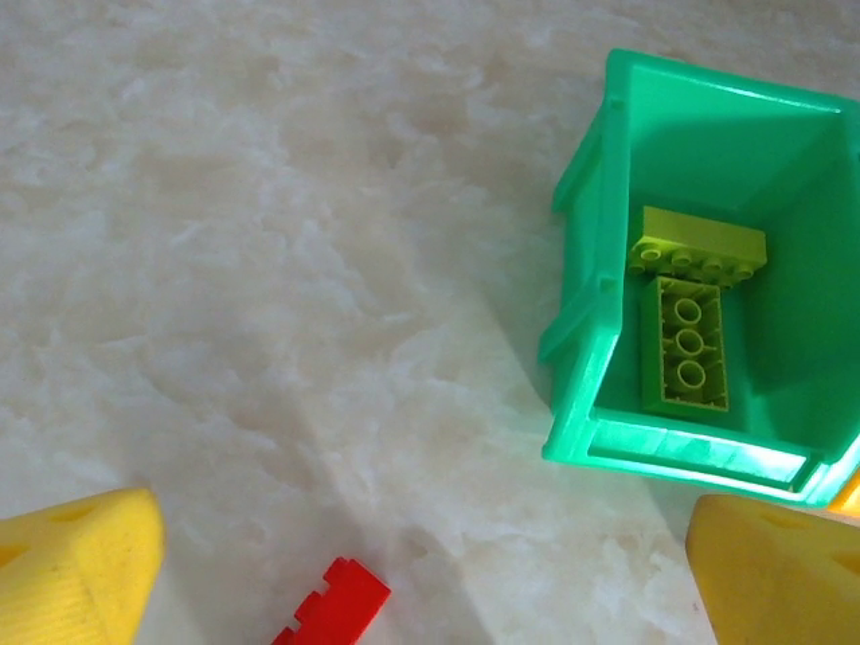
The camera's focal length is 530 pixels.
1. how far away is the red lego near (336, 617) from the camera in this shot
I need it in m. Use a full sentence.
Seen from the camera, the red lego near (336, 617) lies at a depth of 0.187 metres.
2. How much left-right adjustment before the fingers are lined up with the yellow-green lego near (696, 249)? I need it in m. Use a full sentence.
The sideways correction needed to align the end effector with the yellow-green lego near (696, 249) is 0.133 metres to the right.
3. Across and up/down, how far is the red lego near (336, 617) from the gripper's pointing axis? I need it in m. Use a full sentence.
To line the gripper up with the red lego near (336, 617) in its own frame, it should move 0.031 metres to the left and 0.103 metres down.
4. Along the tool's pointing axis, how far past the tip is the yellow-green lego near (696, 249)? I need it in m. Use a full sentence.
The approach-axis offset between the TCP and the yellow-green lego near (696, 249) is 0.180 metres.
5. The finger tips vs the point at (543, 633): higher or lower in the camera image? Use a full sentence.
The finger tips are higher in the camera image.
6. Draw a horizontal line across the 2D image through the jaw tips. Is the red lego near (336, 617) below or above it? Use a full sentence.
In the 2D image, the red lego near (336, 617) is below the jaw tips.
